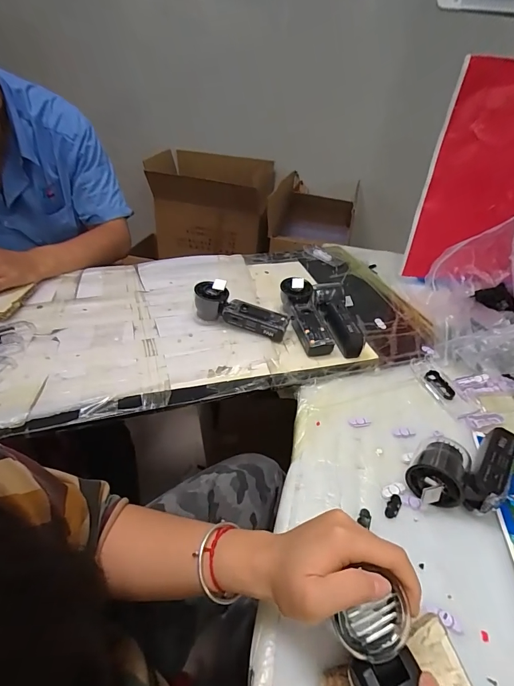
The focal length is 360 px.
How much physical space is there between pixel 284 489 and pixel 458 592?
7.32 inches

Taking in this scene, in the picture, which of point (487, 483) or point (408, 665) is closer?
point (408, 665)

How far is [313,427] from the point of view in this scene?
18.96 inches

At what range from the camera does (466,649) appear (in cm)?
30.3

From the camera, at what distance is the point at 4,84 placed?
76.3 cm

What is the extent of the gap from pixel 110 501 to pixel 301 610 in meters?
0.22

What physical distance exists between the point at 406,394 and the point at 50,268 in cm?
69.2

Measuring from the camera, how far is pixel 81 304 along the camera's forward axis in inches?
26.17

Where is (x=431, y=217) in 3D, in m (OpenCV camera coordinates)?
(0.372, -0.268, 0.772)

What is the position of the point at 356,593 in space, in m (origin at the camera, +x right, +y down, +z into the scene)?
(0.064, 0.161, 0.233)

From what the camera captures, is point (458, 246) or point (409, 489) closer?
point (409, 489)

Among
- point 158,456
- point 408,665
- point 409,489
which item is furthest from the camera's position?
point 158,456

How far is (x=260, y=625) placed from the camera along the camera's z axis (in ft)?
1.01

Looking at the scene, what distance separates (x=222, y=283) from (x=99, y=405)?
27.4 cm

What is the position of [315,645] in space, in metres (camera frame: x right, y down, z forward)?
(0.048, 0.248, 0.297)

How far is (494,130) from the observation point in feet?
2.19

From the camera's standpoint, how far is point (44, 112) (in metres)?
0.81

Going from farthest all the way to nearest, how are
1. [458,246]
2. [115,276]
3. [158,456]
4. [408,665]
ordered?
[158,456], [115,276], [458,246], [408,665]

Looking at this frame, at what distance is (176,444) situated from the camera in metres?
1.32

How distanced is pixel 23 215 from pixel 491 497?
106.9 cm

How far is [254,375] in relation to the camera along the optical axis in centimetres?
53.7

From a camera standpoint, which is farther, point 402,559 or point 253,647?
point 253,647

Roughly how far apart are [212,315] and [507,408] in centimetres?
47.1
